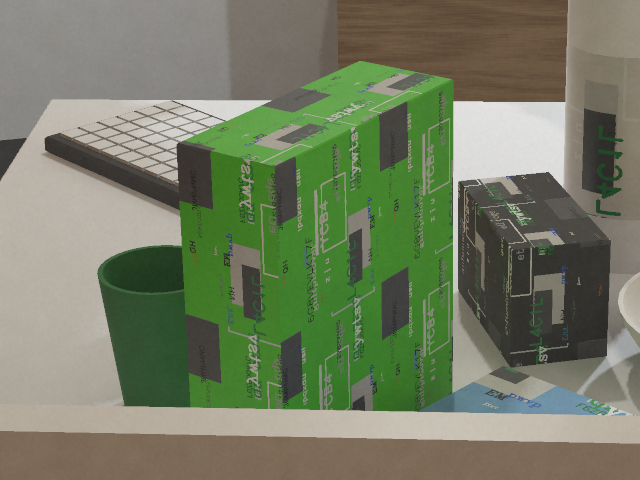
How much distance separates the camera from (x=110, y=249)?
144.3 cm

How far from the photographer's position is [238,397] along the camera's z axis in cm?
107.1

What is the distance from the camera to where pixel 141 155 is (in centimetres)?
157.0

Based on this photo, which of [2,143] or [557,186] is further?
[2,143]

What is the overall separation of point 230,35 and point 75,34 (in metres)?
0.299

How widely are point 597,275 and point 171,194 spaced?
39.2 cm

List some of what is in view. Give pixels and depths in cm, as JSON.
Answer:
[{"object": "box", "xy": [323, 247], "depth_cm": 105.2}]

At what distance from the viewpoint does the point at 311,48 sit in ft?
12.915

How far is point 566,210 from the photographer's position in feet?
4.198

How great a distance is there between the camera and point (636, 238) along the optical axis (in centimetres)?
137.2

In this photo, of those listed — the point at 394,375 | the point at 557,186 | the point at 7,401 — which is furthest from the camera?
the point at 557,186

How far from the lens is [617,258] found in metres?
1.379

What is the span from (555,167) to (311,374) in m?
0.553

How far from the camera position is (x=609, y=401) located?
3.972 feet

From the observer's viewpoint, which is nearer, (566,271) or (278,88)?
(566,271)

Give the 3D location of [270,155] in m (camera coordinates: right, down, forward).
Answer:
(-0.025, -0.043, 1.016)

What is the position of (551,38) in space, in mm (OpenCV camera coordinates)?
(387, -337, 3370)

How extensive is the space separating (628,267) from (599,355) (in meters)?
0.133
